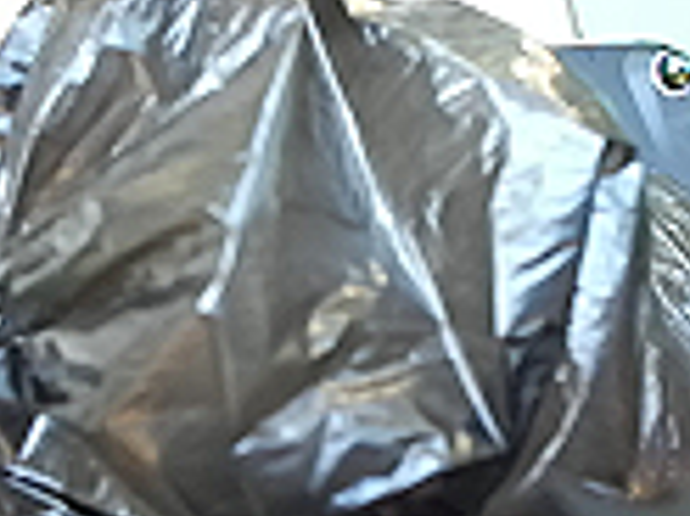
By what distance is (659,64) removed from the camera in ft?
1.832

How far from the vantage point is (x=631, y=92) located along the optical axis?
55.0 centimetres

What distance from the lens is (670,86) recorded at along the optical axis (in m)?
0.559

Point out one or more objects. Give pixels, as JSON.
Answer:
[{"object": "black trash bag", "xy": [339, 288]}]

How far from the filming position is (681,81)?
0.560 meters

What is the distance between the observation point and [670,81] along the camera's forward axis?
560 millimetres

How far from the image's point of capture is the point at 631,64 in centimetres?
55.4

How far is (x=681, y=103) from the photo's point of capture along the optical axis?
55.8 centimetres
